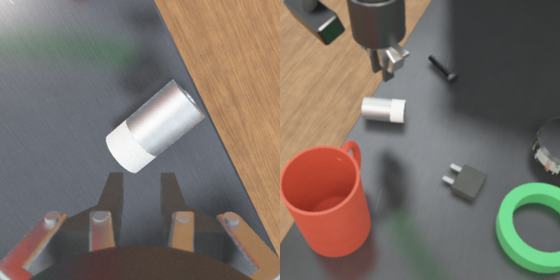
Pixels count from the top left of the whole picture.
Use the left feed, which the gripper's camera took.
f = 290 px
The gripper needs to line up with the battery; what side-to-side move does that take? In meters, please.
Answer:
Right by 0.008 metres.
How much approach distance remains between the fingertips and the battery? In meters, please.
Answer:
Around 0.062 metres.
